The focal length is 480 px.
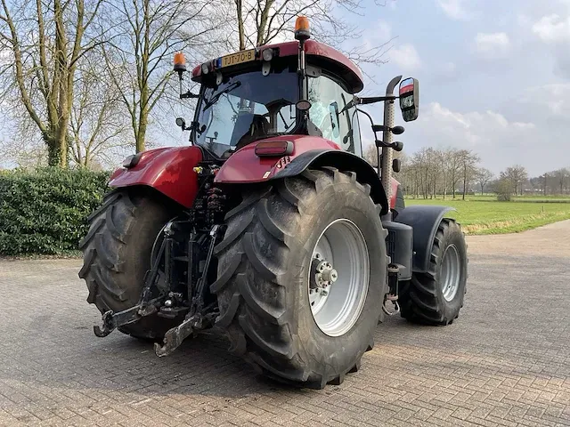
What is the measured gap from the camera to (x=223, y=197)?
12.8 ft

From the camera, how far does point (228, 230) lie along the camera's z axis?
3.15m

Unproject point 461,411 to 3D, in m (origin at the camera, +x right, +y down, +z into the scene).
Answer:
(1.14, 1.28, 3.09)

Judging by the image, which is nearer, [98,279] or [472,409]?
[472,409]

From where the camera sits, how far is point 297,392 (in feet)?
11.0

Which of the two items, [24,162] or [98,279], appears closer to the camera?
[98,279]

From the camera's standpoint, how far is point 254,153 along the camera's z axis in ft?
10.9

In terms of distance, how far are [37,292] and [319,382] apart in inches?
226

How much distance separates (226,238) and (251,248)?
0.22 m

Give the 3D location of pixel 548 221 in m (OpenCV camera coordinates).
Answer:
(17.73, 0.51, 32.25)

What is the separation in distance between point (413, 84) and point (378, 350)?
8.31 ft

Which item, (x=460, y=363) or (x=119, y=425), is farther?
(x=460, y=363)

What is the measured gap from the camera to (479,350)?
450 cm

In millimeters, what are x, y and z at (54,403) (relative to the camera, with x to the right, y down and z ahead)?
(-1525, 1259, 3170)

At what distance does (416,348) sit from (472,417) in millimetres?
1501

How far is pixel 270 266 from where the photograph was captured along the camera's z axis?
2.94 m

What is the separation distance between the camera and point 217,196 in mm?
3891

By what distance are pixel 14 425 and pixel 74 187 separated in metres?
9.07

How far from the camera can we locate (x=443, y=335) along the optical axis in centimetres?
499

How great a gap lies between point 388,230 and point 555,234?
67.6 feet

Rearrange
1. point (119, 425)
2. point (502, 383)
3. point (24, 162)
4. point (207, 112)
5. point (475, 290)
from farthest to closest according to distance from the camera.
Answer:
point (24, 162) > point (475, 290) > point (207, 112) > point (502, 383) > point (119, 425)

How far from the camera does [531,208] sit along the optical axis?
4734cm

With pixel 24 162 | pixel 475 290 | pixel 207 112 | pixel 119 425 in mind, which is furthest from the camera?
pixel 24 162
